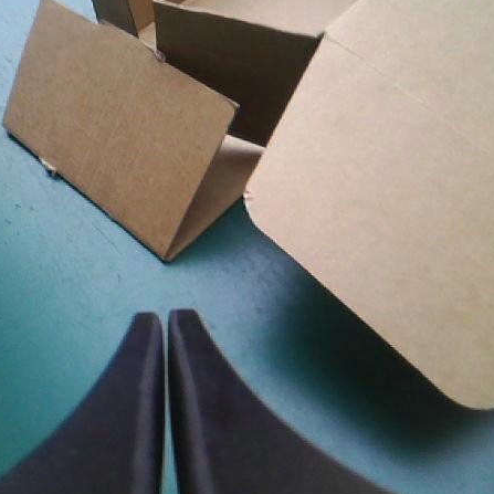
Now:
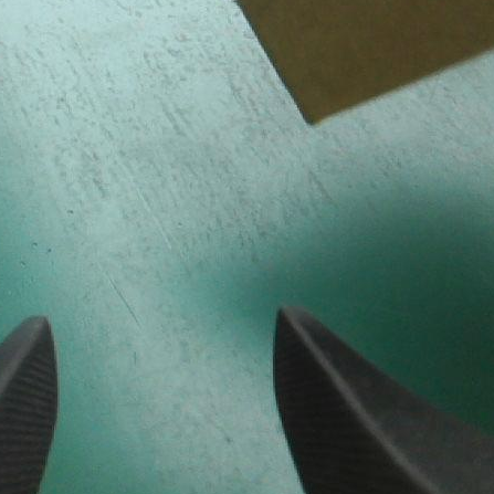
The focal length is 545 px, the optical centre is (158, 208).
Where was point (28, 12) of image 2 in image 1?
out of view
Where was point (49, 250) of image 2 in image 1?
[31, 208]
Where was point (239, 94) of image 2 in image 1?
hidden
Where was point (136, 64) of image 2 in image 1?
hidden
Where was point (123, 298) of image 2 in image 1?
[103, 235]
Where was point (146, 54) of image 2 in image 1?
hidden
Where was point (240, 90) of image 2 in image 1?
hidden
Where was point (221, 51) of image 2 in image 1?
hidden
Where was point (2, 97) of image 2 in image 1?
out of view
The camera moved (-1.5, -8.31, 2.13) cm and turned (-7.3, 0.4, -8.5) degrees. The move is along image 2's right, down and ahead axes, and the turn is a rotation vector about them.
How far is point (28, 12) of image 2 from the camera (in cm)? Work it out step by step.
In image 1: out of view, so can't triangulate
Depth ≈ 44.6 cm
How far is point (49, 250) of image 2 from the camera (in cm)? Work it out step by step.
In image 1: (31, 208)
Lens distortion: small
Corrected for the turn = (31, 208) rotated by (7.3, -0.4, 8.5) degrees = (32, 119)
Shift in y = 119 − 250 = -131 px
Pixels from centre = 119 − 208 = -89 px
Depth = (focal length × move down − pixels from centre × move ahead) ÷ shift = (545 × (-8.31) − (-89) × 2.13) ÷ (-131) = (-4528.95 − (-189.57)) ÷ (-131) = -4339.38 ÷ (-131) = 33.1 cm
